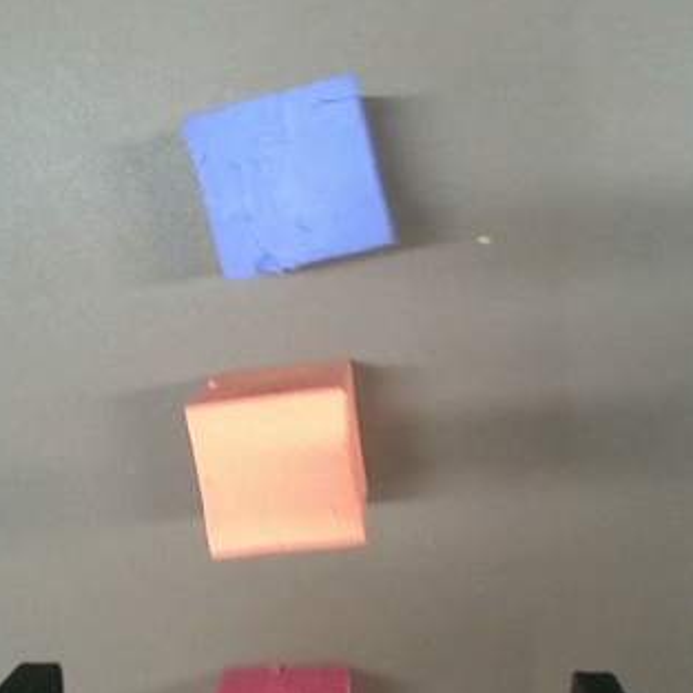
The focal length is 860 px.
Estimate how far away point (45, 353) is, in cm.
37.0
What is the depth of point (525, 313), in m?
0.367
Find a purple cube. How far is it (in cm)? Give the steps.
Position in the image: (284, 162)
Endpoints: (206, 200), (373, 158)
Apparent span = √((373 − 206)² + (200 − 158)²) = 172 px
Actual span ≈ 6.1 cm
Depth = focal length × actual span / apparent span = 860 × 6.1 / 172 = 30.5 cm
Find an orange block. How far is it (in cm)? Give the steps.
Position in the image: (273, 430)
Endpoints: (197, 470), (360, 451)
Apparent span = √((360 − 197)² + (470 − 451)²) = 164 px
Actual span ≈ 6.0 cm
Depth = focal length × actual span / apparent span = 860 × 6.0 / 164 = 31.5 cm
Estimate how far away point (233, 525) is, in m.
0.322
